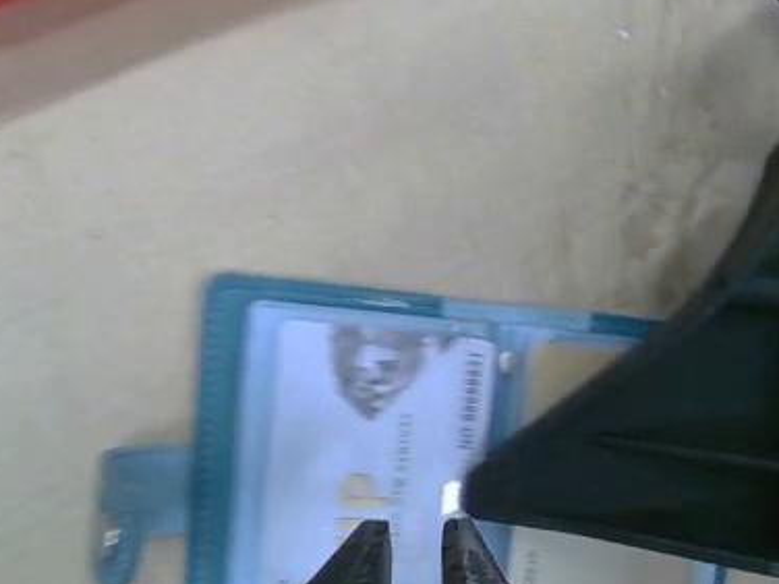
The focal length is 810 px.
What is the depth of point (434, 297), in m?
0.207
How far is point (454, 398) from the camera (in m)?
0.207
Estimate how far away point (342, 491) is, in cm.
19.8
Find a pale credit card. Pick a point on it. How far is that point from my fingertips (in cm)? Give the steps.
Where the fingertips would meet: pixel (415, 540), depth ≈ 14.8 cm
Pale credit card: pixel (378, 409), depth ≈ 19.9 cm
Forward = object depth − fingertip depth = 19.9 − 14.8 = 5.1 cm
Right of the fingertips ≈ -1.2 cm
Down from the fingertips ≈ -2.4 cm
Distance = √(forward² + right² + down²) = √(5.1² + (-1.2)² + (-2.4)²) = 5.8 cm
